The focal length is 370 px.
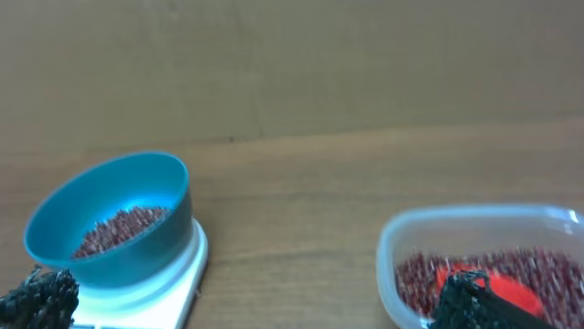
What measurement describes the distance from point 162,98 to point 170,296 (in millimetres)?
380

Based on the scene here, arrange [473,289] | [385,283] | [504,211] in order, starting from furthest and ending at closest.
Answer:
[504,211], [385,283], [473,289]

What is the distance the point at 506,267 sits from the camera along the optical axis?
31.4cm

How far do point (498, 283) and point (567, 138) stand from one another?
303 millimetres

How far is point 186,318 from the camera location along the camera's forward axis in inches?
14.15

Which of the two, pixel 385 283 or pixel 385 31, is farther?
pixel 385 31

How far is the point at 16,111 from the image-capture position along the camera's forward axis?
2.276ft

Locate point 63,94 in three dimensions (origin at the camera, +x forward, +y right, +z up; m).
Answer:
(0.652, -0.426, 0.131)

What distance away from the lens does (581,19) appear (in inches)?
18.63

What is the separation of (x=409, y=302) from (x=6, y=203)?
0.655m

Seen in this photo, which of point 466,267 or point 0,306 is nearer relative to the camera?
point 0,306

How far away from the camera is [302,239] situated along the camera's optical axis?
0.426 meters

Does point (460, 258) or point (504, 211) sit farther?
point (460, 258)

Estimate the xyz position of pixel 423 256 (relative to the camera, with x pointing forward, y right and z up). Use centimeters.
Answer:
(33.7, 11.4, -8.0)

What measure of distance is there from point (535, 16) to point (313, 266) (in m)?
0.410

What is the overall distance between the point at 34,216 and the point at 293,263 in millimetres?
274

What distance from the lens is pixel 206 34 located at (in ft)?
1.802

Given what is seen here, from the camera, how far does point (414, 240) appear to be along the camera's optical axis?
0.330 metres

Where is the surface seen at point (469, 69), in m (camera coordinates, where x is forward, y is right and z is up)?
(0.525, 0.241, 0.131)

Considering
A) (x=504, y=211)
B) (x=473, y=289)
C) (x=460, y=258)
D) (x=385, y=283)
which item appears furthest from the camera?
(x=460, y=258)

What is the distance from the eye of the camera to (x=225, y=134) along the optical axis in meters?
0.647

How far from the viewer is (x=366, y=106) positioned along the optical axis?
579mm

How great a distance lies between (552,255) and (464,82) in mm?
293
